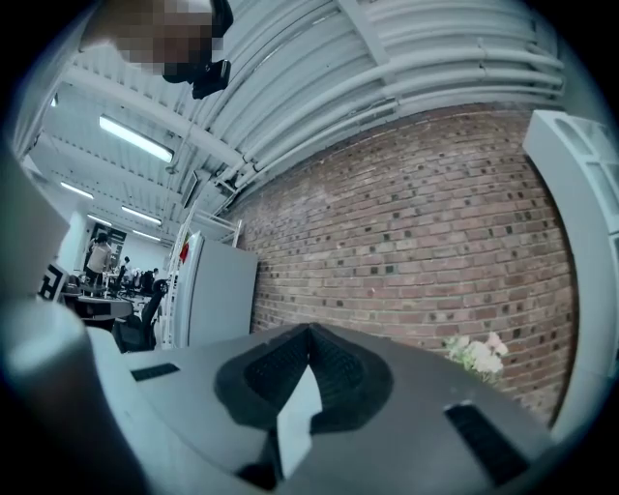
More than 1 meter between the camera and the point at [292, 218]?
Yes
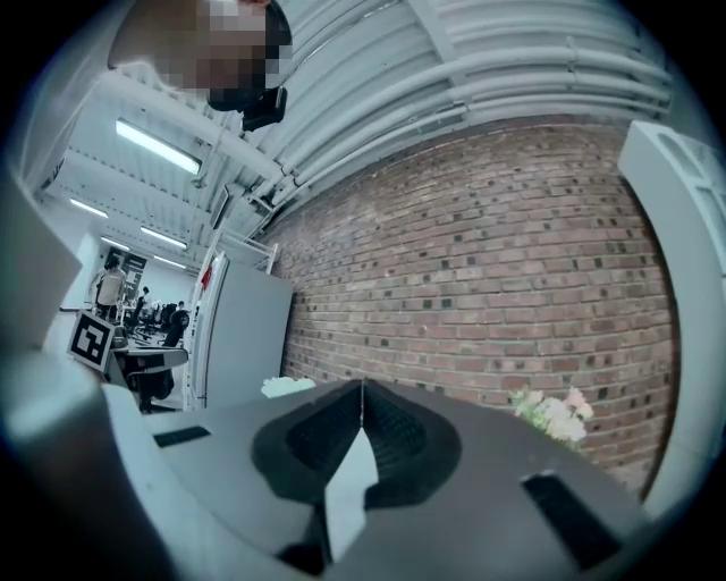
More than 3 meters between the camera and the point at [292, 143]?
No
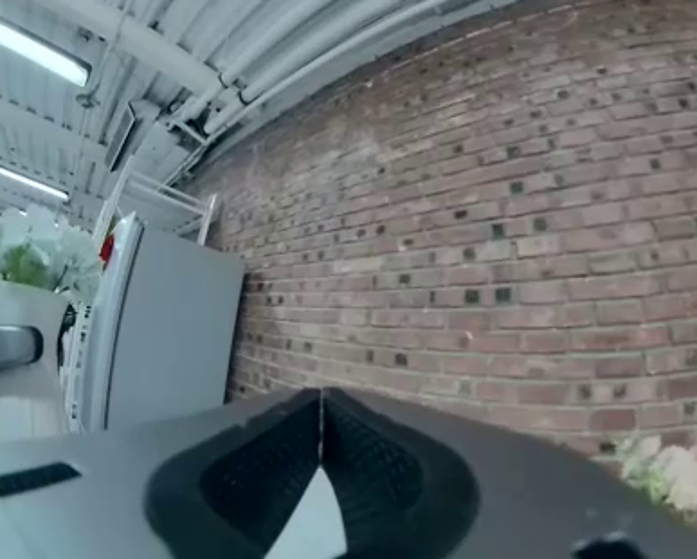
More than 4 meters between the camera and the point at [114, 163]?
No
